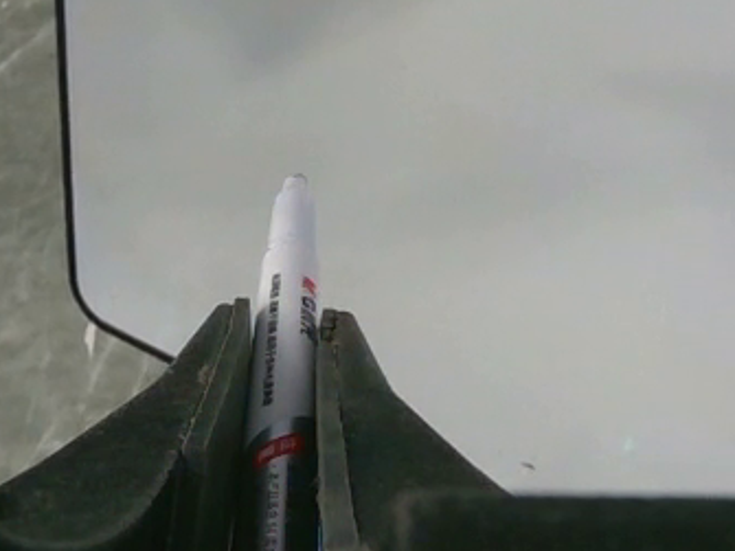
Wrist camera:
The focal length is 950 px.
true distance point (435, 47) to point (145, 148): 16.5 cm
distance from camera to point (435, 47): 34.4 cm
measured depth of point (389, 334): 41.9 cm
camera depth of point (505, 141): 34.8 cm
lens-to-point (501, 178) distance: 35.6 cm
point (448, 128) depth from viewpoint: 35.8 cm
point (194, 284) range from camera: 46.8 cm
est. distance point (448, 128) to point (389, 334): 10.4 cm
